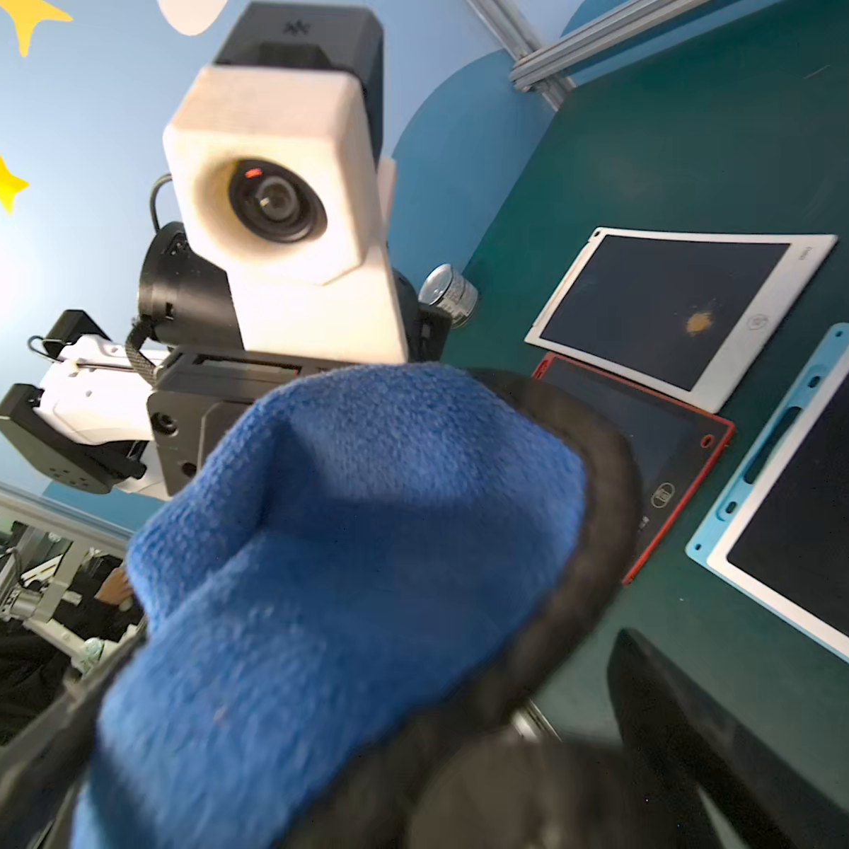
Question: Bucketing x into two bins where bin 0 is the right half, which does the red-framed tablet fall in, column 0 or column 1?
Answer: column 0

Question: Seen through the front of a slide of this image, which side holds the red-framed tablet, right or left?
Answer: right

